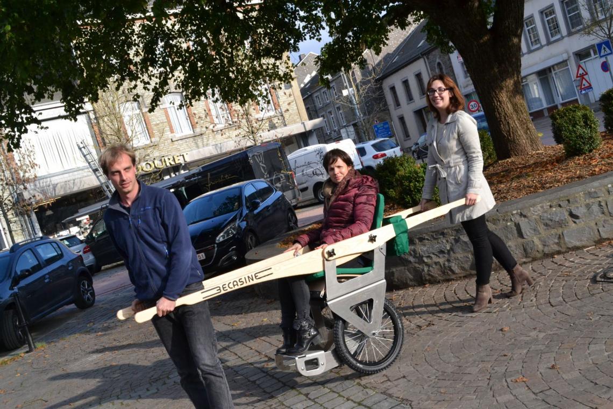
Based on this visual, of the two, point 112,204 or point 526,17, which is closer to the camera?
point 112,204

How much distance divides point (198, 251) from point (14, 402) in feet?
17.2

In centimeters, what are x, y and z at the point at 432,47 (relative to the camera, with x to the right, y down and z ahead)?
(893, -1119, 4566)

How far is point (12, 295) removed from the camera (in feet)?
35.9

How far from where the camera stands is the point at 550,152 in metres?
10.1

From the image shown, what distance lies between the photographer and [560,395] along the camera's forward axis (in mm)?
3723

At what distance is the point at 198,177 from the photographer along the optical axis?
25391 millimetres

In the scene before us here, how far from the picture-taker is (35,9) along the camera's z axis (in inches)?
332

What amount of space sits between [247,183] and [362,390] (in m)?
9.98

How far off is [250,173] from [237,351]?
721 inches

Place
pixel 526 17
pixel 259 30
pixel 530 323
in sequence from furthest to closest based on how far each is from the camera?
pixel 526 17, pixel 259 30, pixel 530 323

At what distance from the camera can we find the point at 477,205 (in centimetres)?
551

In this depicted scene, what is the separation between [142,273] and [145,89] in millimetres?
10121

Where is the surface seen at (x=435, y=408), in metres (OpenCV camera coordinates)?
(0.81, 1.28, 4.02)

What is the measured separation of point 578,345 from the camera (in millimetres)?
4359

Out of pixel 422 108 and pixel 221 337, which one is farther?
pixel 422 108

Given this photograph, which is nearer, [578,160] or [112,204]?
[112,204]

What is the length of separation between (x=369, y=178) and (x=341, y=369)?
1559 millimetres

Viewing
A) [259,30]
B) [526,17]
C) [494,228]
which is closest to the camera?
[494,228]

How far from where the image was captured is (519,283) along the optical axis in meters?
5.88

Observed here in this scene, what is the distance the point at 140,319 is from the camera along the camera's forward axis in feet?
11.8

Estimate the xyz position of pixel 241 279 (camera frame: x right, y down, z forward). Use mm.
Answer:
(-416, 482, 4121)

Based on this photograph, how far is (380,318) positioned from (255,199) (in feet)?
29.8
